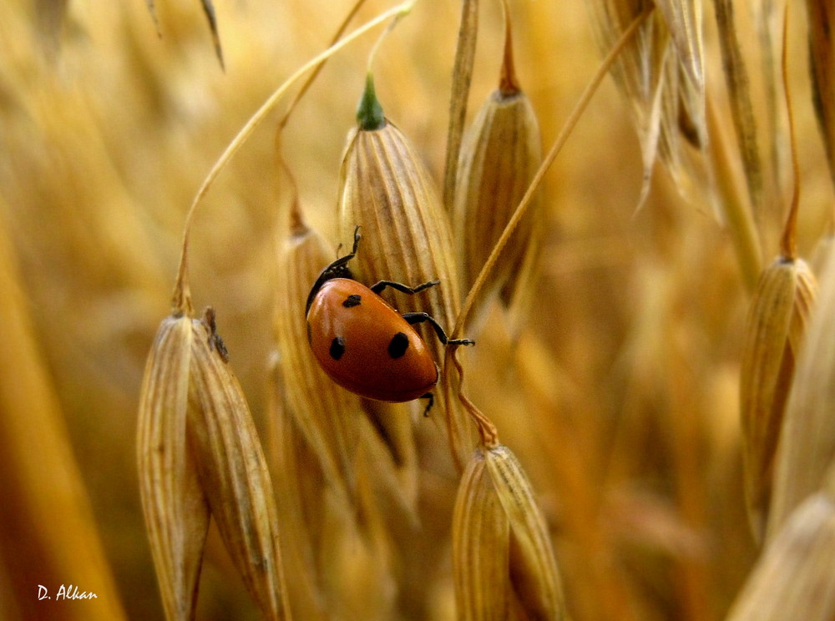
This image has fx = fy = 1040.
So how far is the ladybug at [371, 336] from the oat grain husk at [402, 239]? Answer: The segment joining the ladybug at [371, 336] and the oat grain husk at [402, 239] has a length of 0.005 m.
So how far is the spot at pixel [352, 425] from the spot at pixel [517, 487]? Answer: The segment joining the spot at pixel [352, 425] and the spot at pixel [517, 487] has a length of 0.008 m.
So how far is the spot at pixel [477, 236] from the spot at pixel [761, 413]? Answer: The segment joining the spot at pixel [477, 236] and the spot at pixel [761, 413] has a length of 0.016 m.
How far does the spot at pixel [477, 236] lie from the point of view of this shot? Answer: The camera's distance to the spot at pixel [477, 236] comes out to 0.047 m.
